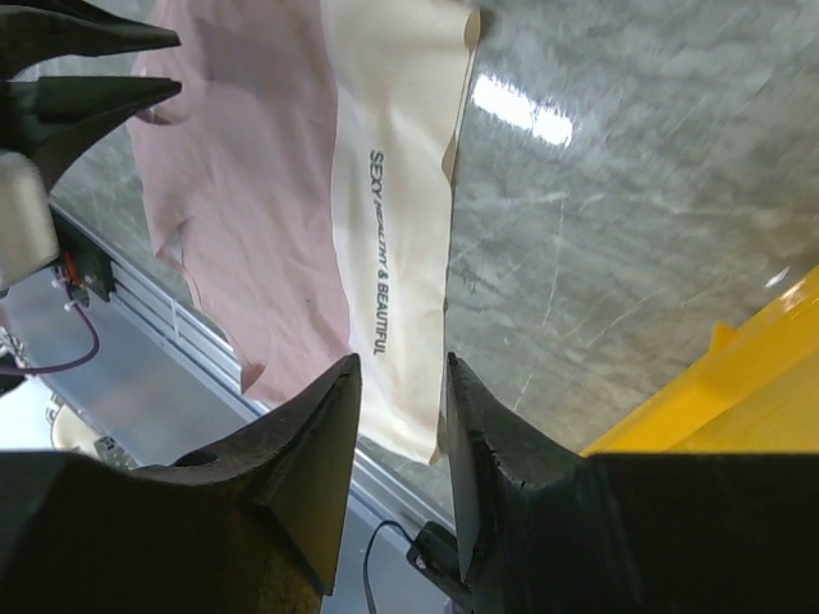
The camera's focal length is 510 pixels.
Sideways distance, fingertips to the pink fabric at (234, 154), in cm?
11.3 cm left
Along the gripper's forward direction, how far do the fingertips have left to the pink fabric at (234, 154), in cm?
19.5 cm
